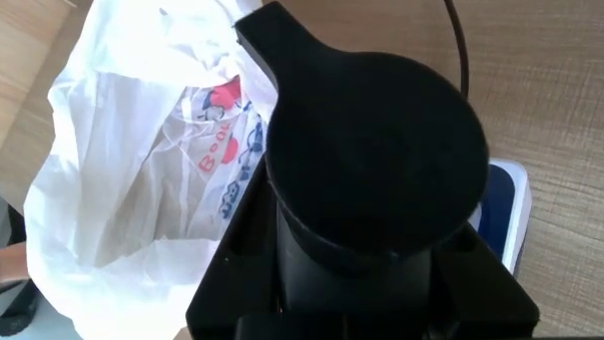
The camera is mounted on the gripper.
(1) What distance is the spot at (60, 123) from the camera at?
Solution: Looks like 12.9 inches.
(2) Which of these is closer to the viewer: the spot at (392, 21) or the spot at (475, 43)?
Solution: That would be the spot at (475, 43).
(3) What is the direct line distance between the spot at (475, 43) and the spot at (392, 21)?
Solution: I get 2.8 inches.
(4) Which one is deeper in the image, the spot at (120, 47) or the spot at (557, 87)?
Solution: I'd go with the spot at (120, 47).
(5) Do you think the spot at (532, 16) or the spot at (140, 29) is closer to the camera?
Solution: The spot at (532, 16) sits closer.
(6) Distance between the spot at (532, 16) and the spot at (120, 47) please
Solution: Just about 13.2 inches.
